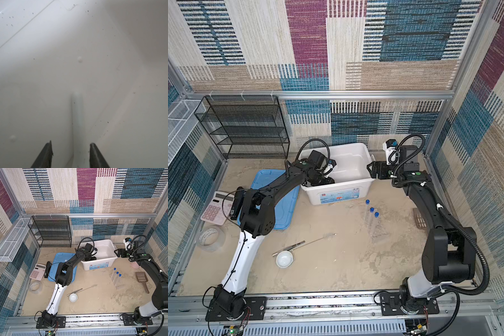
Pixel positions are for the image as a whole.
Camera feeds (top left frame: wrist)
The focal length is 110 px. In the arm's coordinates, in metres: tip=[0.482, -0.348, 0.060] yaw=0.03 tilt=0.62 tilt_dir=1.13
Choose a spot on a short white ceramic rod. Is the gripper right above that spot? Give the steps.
Short white ceramic rod: pixel (77, 115)
Going straight down, the gripper lands at: (60, 136)
Offset right in the image ~ 0.021 m
Offset up in the image ~ 0.022 m
Image right, in the arm's axes = (cos(yaw), sin(yaw)) = (cos(0.03), sin(0.03)) = (1.000, 0.030)
Image up, in the arm's axes = (-sin(yaw), cos(yaw)) = (-0.030, 1.000)
Move = offset right * image right + offset up * image up = 0.021 * (1.000, 0.030) + 0.022 * (-0.030, 1.000) = (0.020, 0.023) m
Target = tip + move = (0.482, -0.348) + (0.020, 0.023) = (0.502, -0.325) m
Length of the move = sqrt(0.020**2 + 0.023**2) = 0.030 m
Lined up (within 0.02 m)? 0.030 >= 0.02, so no
